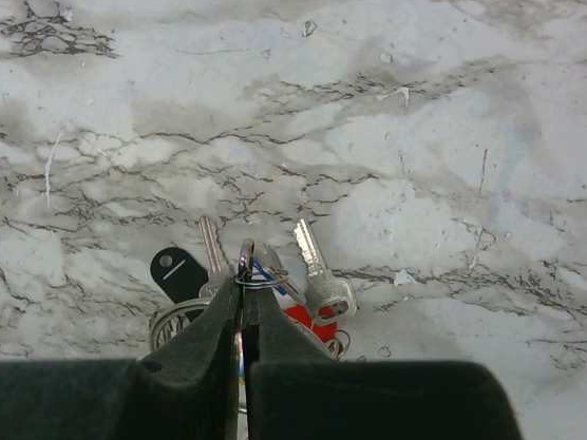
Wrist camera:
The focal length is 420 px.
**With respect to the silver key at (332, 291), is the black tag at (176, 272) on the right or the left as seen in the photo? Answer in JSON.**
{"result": "left"}

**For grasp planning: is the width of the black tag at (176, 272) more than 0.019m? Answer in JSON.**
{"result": true}

